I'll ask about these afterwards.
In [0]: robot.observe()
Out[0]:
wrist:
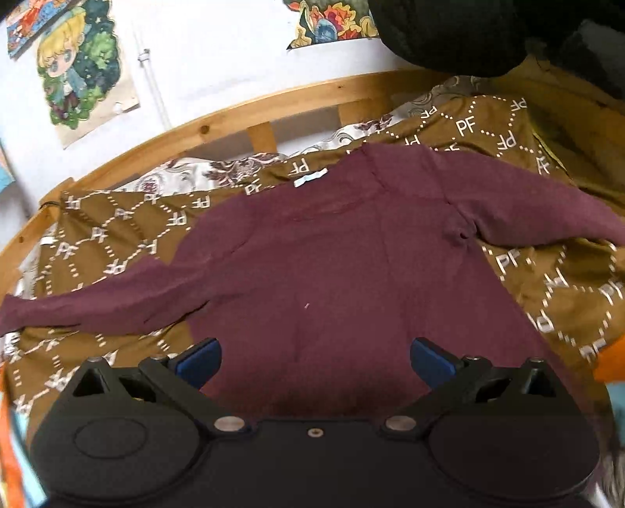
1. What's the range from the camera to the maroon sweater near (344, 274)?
13.5 inches
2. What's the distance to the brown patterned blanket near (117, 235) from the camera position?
15.5 inches
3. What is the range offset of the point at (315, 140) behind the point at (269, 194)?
5.5 inches
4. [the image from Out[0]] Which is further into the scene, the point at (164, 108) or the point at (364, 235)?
the point at (164, 108)
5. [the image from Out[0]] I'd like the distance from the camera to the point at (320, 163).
18.4 inches
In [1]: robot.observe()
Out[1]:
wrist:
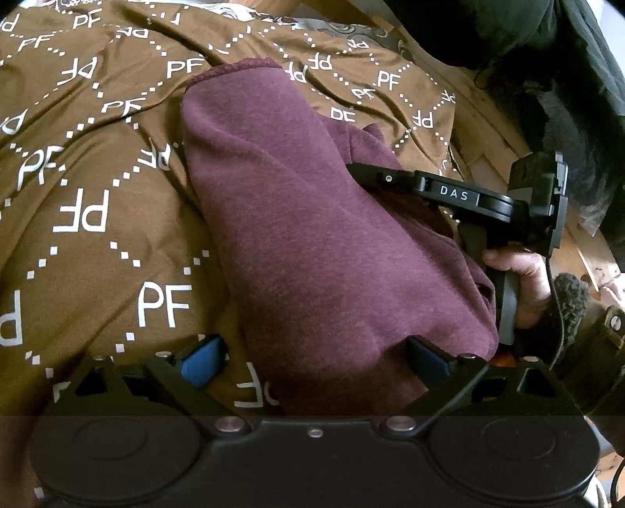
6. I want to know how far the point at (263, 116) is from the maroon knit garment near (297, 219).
3.3 inches
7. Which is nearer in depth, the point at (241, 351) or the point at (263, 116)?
the point at (241, 351)
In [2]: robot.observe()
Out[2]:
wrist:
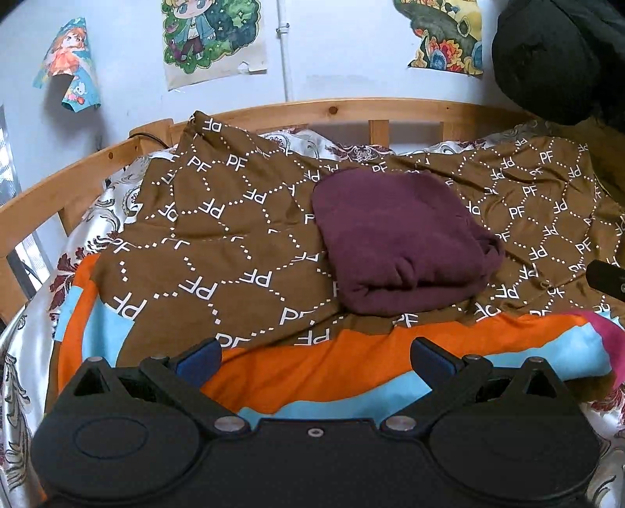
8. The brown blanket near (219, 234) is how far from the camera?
14.2 inches
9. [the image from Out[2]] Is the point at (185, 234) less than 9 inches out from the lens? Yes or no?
no
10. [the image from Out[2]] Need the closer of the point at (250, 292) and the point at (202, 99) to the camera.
the point at (250, 292)
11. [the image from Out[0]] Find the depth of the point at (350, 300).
12.3 inches
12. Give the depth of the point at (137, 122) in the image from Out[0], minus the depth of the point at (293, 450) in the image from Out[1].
18.7 inches
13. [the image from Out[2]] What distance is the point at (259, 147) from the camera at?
18.9 inches
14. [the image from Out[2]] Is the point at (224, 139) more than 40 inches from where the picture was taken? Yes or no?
no
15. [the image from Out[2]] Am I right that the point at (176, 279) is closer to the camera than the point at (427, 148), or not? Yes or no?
yes
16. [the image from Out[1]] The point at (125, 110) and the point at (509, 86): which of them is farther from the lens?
the point at (509, 86)
